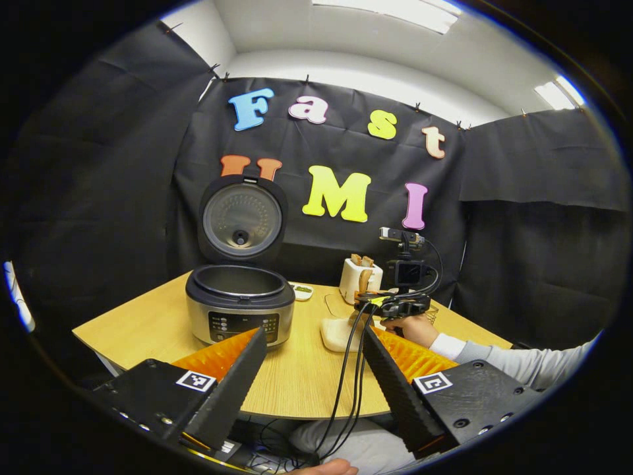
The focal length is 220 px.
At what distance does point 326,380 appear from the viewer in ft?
1.018

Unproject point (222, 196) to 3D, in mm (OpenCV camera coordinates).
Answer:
(-254, -126, 520)

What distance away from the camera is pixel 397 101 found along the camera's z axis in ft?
3.433

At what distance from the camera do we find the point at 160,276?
2.883 feet

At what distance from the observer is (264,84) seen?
0.922 meters

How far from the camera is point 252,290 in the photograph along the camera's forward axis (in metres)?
0.401

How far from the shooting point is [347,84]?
3.339 ft

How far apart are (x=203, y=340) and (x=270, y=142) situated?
1019 mm

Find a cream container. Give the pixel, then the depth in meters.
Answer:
(335, 333), 0.468 meters

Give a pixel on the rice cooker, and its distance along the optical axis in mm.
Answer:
(239, 306), 329 mm

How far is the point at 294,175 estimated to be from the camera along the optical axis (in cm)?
101.2

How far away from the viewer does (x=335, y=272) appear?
1064mm

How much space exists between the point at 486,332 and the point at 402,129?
127.7 centimetres

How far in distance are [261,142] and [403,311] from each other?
104.6 cm

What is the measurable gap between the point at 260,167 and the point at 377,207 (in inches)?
25.46

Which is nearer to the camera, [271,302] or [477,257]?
[271,302]

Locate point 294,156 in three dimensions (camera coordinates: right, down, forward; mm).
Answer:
(-115, -468, 1001)

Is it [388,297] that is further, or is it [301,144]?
[301,144]
